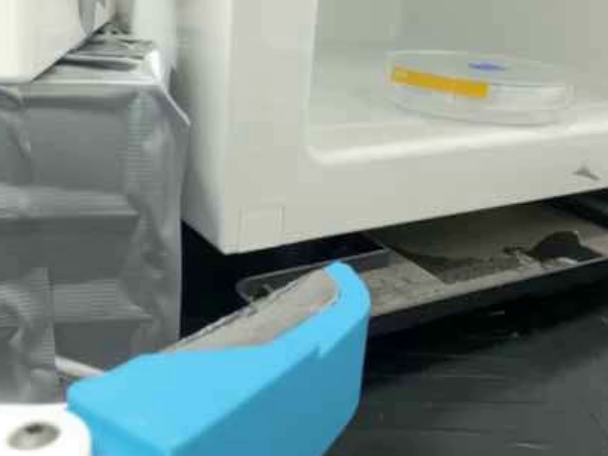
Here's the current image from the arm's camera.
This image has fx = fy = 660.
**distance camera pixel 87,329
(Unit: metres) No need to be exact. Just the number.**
0.18

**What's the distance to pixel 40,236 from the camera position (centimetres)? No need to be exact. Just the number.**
16

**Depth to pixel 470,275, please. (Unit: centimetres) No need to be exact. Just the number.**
26

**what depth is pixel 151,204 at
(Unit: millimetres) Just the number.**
167

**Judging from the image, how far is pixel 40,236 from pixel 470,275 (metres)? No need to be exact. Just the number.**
0.16

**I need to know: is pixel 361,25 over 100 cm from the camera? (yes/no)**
no

